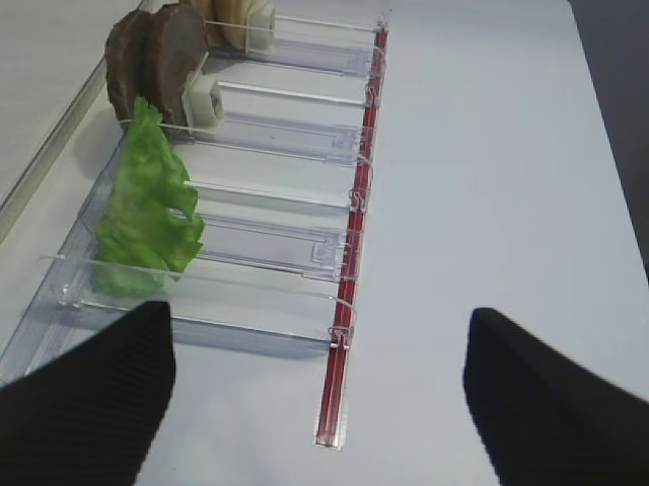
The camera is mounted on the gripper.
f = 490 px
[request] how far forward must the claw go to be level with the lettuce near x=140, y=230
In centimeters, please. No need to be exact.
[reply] roughly 16 cm
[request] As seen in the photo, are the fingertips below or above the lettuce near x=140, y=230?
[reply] below
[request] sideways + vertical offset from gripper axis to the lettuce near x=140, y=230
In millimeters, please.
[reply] left 105 mm, down 37 mm
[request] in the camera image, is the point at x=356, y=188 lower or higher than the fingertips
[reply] higher
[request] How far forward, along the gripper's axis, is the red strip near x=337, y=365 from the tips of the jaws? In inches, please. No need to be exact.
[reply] roughly 5 in
